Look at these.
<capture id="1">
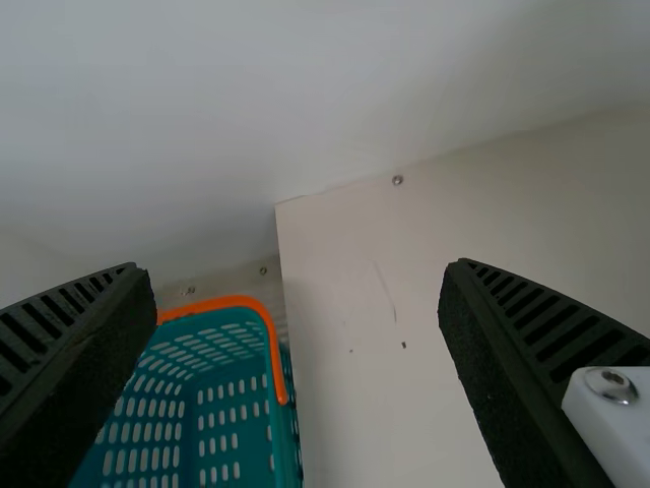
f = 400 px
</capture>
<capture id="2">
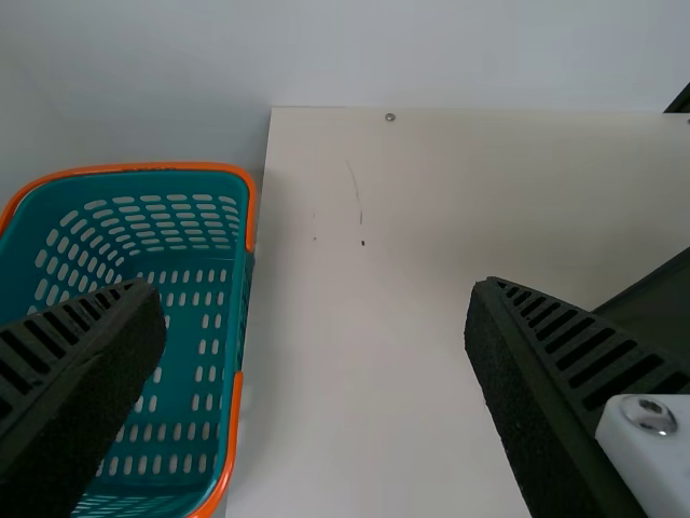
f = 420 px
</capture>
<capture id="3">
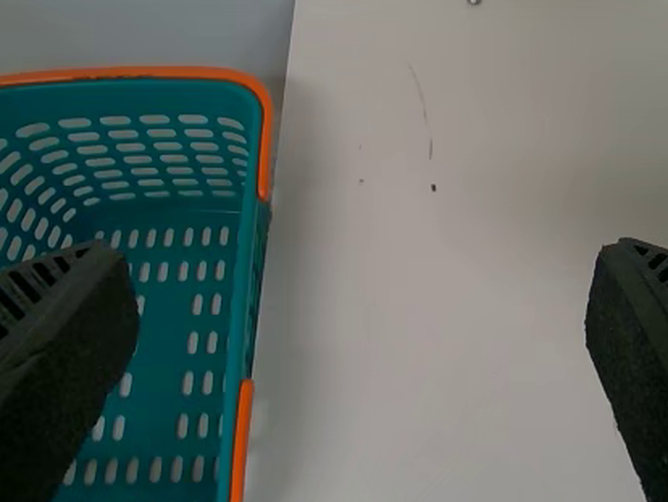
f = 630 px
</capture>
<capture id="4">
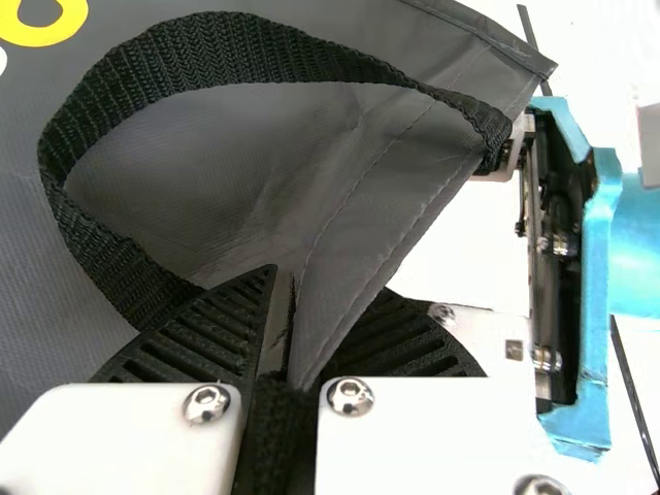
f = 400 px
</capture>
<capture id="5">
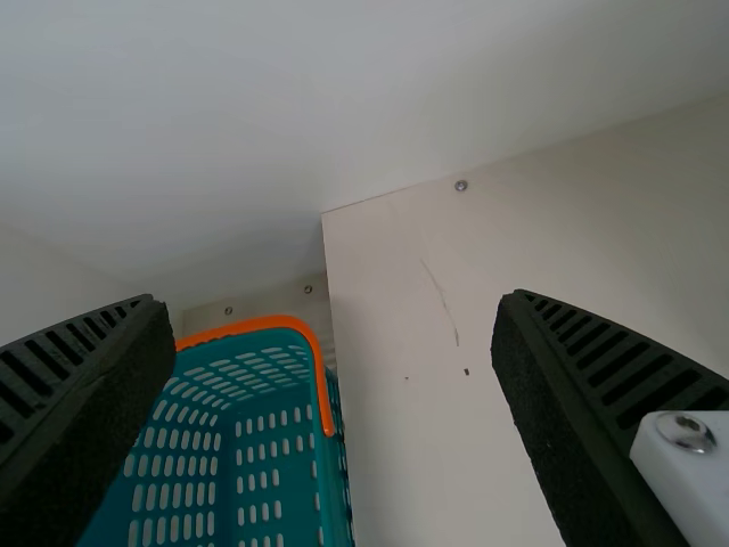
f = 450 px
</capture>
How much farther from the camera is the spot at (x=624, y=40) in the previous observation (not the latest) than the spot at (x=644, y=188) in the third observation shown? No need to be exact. 10 centimetres
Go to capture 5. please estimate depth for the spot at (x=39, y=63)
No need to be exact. About 34 centimetres
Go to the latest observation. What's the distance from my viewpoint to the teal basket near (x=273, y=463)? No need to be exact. About 59 centimetres
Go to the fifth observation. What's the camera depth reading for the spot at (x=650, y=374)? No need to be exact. About 8 centimetres
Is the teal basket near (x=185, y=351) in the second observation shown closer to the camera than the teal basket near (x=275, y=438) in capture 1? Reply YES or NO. NO
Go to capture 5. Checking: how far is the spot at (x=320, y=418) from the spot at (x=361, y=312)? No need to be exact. About 13 centimetres
